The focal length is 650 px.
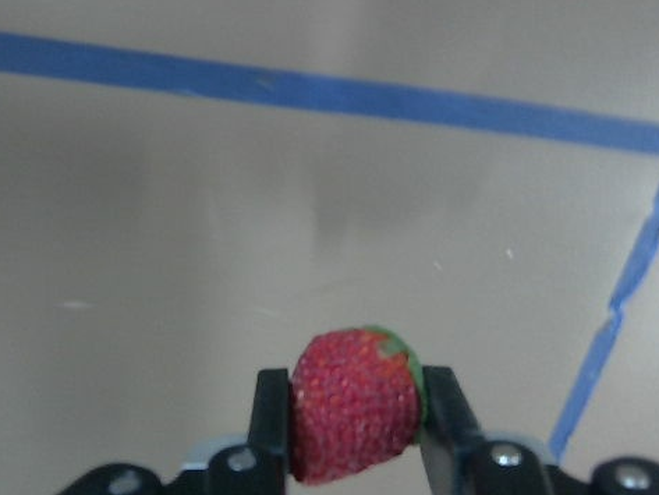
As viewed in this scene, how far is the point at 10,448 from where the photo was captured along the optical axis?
19.9 cm

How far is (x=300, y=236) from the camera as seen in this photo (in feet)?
0.600

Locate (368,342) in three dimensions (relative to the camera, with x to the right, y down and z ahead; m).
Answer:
(0.009, 0.021, 0.143)

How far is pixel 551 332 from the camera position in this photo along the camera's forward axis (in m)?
0.214

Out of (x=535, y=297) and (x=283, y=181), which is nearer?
(x=283, y=181)

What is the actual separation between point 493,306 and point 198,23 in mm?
121

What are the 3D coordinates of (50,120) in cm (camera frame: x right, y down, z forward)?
(-6.8, -3.1, 15.7)

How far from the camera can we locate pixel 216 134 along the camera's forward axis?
0.166 metres

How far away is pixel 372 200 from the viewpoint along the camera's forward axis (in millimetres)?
182

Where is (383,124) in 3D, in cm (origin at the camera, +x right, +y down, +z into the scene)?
(1.4, -3.3, 17.3)

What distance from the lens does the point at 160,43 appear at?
15.5 centimetres

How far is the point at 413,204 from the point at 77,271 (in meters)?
0.095

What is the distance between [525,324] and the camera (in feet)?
0.691

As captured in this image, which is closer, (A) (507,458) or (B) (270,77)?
(A) (507,458)

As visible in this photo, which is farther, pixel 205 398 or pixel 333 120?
pixel 205 398

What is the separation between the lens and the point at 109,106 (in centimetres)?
15.8

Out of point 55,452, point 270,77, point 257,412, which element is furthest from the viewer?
point 55,452

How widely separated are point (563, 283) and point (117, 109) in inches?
5.56

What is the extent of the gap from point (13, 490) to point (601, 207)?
0.204 metres

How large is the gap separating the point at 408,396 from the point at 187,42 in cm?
9.7

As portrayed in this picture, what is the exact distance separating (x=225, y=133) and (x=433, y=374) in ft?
0.260

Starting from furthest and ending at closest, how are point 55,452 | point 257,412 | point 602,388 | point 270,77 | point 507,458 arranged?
point 602,388
point 55,452
point 270,77
point 257,412
point 507,458

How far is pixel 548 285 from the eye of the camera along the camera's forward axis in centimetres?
20.5
